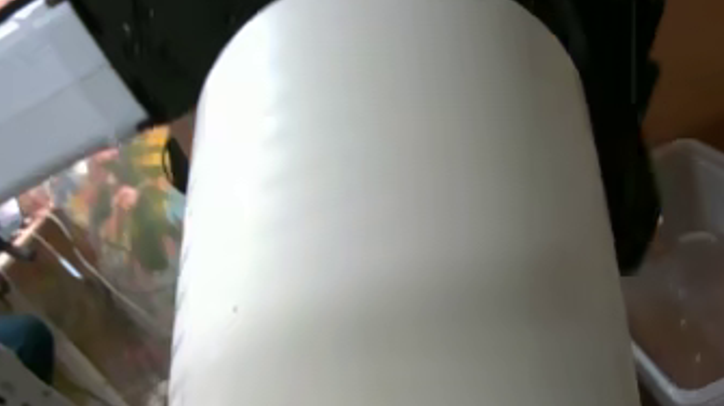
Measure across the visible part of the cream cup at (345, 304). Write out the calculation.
Actual size ≈ 5.8 cm
Edge pixels: (178, 304), (623, 304)
Size in pixels = 623 - 178 = 445 px
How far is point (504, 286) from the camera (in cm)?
8.0
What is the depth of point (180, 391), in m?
0.086
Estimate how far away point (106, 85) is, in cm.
25.7
